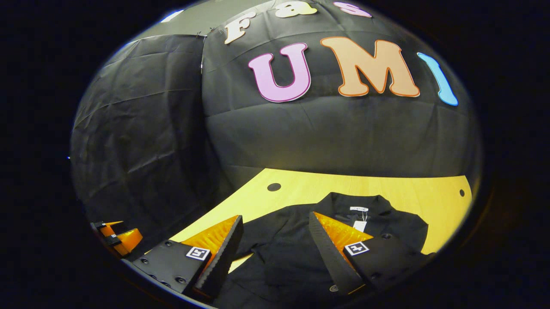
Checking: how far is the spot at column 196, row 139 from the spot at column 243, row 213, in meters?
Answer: 0.656 m
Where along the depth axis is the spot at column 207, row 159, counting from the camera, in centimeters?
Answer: 90.0 cm
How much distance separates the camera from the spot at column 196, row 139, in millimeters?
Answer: 796 mm
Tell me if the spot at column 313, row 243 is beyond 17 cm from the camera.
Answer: yep
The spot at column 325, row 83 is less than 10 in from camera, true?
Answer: nope
